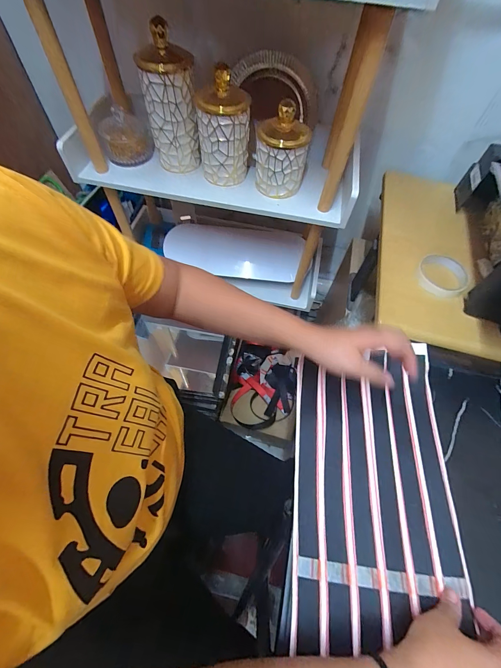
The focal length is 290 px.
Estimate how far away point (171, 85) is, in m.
0.55
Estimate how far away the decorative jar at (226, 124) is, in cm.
58.4
